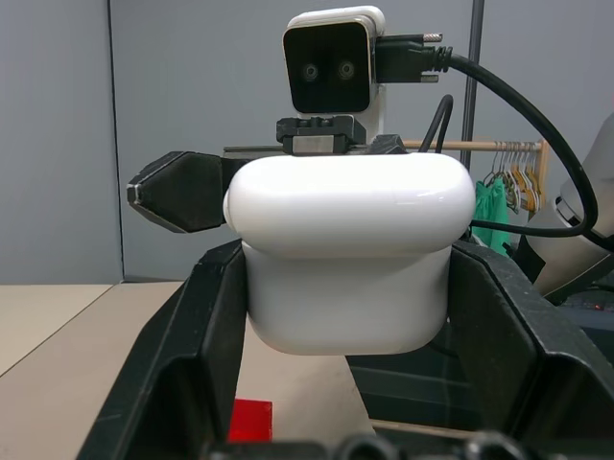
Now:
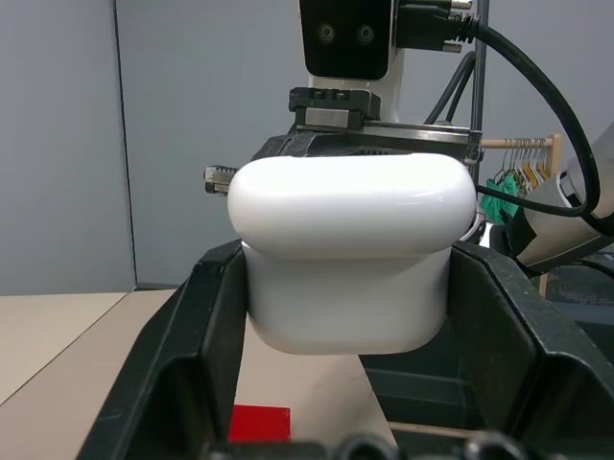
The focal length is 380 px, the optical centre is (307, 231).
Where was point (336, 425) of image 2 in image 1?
[318, 421]
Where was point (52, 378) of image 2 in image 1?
[34, 369]
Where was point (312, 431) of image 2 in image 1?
[295, 426]
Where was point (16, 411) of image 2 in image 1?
out of view
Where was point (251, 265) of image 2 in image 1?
on the gripper
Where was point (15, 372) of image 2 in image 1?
out of view
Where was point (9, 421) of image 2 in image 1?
out of view
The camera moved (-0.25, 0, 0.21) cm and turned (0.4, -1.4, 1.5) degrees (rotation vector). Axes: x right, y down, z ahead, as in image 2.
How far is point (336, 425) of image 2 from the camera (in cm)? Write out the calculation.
Same point in image 1: (318, 421)
Lens distortion: small
Corrected for the turn = (318, 421) rotated by (-0.4, 1.4, -1.5) degrees = (332, 424)
Shift in x = 332 - 336 = -4 px, too small to triangulate
Estimated depth ~ 32.4 cm
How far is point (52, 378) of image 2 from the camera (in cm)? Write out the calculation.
Same point in image 1: (34, 369)
Lens distortion: small
Corrected for the turn = (34, 369) rotated by (-0.4, 1.4, -1.5) degrees = (51, 377)
Shift in x = 51 - 52 = -1 px, too small to triangulate
Estimated depth ~ 41.4 cm
